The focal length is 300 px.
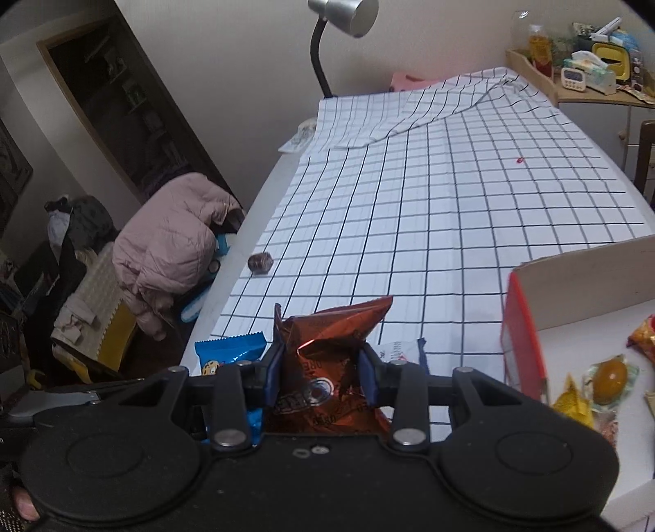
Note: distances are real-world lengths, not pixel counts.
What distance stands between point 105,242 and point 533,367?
2142 mm

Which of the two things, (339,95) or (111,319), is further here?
(111,319)

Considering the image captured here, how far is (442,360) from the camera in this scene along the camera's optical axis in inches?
11.60

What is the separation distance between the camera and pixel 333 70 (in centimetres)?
88.1

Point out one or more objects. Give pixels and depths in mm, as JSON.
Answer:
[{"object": "pink padded jacket", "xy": [172, 237], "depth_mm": 942}, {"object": "white packet", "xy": [403, 351], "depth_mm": 300}, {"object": "desk lamp", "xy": [339, 20], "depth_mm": 546}, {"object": "open red box", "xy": [522, 339], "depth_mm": 192}, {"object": "crumpled brown foil packet", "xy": [327, 348], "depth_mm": 131}]

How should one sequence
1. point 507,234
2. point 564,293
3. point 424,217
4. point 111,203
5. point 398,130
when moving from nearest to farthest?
point 564,293
point 507,234
point 424,217
point 398,130
point 111,203

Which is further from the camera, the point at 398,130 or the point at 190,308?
the point at 190,308

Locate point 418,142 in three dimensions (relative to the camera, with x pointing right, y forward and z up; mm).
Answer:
(212, 600, 302)

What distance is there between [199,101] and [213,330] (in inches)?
40.64

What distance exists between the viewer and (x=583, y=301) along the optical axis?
8.67 inches

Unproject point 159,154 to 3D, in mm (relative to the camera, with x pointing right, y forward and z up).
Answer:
(-1868, 2944, 1443)

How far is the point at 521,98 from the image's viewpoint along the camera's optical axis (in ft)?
1.804

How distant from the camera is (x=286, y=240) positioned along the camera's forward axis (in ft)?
1.756

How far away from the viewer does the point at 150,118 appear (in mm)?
2543

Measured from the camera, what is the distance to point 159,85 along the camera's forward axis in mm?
1991

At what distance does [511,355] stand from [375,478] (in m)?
0.246

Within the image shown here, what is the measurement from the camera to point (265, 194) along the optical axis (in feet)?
2.271

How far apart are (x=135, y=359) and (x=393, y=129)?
1770 mm
